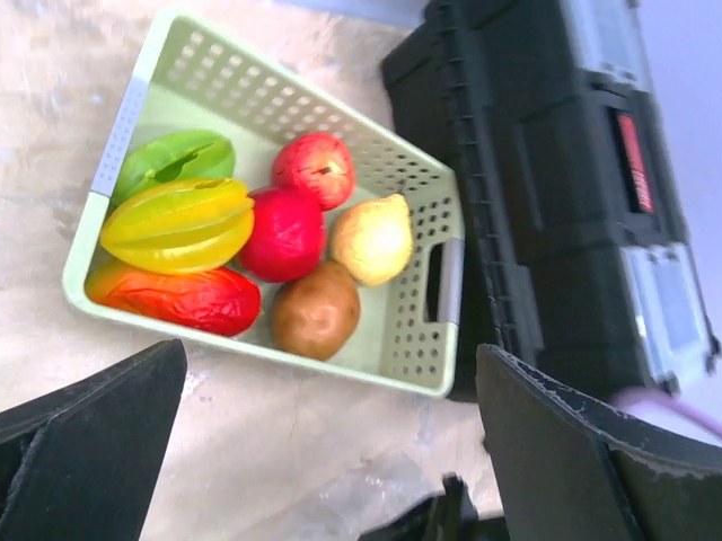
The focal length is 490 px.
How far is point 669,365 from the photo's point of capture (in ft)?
1.270

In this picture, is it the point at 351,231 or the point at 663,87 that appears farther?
the point at 663,87

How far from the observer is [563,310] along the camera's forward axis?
1.313ft

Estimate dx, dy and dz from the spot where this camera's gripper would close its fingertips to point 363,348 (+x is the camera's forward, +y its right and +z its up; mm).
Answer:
(310, 12, -48)

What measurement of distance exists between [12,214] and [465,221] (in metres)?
0.349

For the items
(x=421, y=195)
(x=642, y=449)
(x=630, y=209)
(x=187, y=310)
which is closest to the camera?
(x=642, y=449)

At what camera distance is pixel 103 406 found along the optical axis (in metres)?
0.097

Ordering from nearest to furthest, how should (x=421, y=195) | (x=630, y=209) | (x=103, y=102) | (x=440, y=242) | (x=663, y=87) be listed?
(x=103, y=102) < (x=630, y=209) < (x=440, y=242) < (x=421, y=195) < (x=663, y=87)

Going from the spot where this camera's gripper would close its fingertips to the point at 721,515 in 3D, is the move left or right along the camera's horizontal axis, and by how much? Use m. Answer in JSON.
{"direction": "right", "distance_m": 0.048}

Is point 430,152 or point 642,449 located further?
point 430,152

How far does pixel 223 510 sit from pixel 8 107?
0.316 meters

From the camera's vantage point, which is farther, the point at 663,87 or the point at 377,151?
the point at 663,87

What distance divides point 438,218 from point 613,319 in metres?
0.175

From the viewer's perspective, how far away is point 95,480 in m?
0.095

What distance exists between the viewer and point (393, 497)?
0.453 metres

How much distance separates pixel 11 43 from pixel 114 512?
0.352 meters

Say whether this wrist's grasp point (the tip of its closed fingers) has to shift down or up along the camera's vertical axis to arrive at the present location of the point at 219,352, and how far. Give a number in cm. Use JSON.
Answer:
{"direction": "down", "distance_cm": 3.8}

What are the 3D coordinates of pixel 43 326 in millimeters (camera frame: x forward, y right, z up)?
(304, -203, -36)

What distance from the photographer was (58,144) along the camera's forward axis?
12.93 inches

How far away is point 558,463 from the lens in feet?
0.292

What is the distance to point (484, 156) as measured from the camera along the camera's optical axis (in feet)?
1.418

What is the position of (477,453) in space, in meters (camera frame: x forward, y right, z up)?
(0.535, 0.128, -0.202)

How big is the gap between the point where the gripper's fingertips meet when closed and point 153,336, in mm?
241

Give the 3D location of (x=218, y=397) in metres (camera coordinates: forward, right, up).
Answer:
(0.367, -0.109, -0.096)

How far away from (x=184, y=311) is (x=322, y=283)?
0.359 feet

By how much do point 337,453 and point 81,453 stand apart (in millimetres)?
359

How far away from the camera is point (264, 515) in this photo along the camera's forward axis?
373 mm
